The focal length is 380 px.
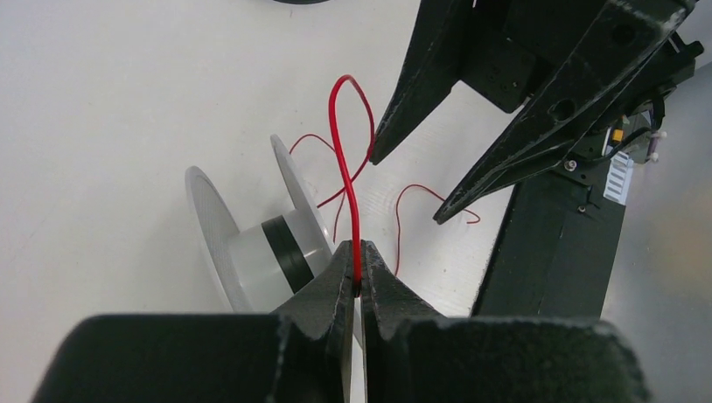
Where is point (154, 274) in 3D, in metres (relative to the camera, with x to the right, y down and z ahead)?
(-0.208, 0.076, 0.385)

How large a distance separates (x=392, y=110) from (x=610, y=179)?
1.267 feet

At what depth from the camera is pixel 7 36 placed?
1.490ft

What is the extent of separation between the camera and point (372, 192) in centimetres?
42.8

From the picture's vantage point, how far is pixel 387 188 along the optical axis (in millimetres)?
431

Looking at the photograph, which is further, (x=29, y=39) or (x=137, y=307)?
(x=29, y=39)

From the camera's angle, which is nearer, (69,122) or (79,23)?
(69,122)

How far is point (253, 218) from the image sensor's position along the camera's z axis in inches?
16.13

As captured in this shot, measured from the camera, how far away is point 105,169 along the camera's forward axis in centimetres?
41.5

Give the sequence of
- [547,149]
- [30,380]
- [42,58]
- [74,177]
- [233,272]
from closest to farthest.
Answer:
[547,149] < [233,272] < [30,380] < [74,177] < [42,58]

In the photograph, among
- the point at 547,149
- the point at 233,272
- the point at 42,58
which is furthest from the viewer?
the point at 42,58

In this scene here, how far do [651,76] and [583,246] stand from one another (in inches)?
7.42

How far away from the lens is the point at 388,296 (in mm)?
87

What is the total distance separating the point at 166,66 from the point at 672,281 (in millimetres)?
654

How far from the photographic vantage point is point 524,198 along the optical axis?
17.27 inches

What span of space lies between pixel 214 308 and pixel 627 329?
0.45 meters

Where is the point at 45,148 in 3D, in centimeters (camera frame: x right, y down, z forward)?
(-34.5, -5.9, 41.8)

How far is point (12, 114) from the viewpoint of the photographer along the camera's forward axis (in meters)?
0.43

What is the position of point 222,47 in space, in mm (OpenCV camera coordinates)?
(-168, -192, 472)

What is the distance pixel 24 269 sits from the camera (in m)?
0.38

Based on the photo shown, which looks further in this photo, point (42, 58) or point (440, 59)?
point (42, 58)

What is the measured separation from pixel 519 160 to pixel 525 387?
0.535 ft

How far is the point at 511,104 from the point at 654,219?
1.219ft
